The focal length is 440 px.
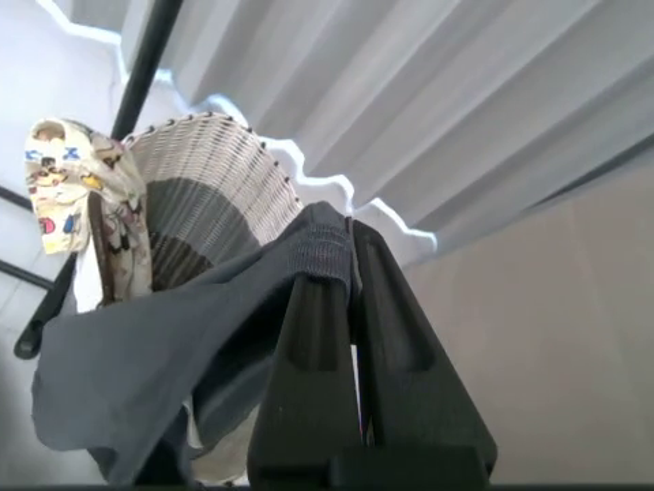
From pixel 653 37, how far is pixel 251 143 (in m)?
0.927

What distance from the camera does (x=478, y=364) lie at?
1091mm

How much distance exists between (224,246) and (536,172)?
976mm

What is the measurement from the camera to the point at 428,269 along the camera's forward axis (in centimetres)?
138.6

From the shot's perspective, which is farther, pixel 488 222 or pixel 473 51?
pixel 488 222

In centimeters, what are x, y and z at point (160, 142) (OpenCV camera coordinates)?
(-23.7, -14.6, 60.9)

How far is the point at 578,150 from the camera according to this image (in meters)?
1.251

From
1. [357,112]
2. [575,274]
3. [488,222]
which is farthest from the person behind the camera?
[488,222]

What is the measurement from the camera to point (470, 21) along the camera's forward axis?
0.992 metres

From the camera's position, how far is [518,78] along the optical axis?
1.081 meters

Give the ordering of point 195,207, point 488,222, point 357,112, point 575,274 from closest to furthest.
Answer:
point 195,207, point 575,274, point 357,112, point 488,222

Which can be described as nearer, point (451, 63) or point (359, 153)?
point (451, 63)

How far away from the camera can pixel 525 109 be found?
1.157 meters

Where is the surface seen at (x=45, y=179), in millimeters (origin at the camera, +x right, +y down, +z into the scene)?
(-292, -69, 438)

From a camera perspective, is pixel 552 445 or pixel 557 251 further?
pixel 557 251

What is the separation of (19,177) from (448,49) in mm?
1004

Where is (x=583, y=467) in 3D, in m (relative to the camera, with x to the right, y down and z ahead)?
(0.474, 0.410, 0.827)

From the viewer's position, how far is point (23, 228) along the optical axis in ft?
2.775

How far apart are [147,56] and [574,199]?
1.042 meters

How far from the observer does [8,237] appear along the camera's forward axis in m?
0.823

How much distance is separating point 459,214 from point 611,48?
2.085 feet

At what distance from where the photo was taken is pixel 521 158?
1.299 m

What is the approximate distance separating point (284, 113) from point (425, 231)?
68.0cm
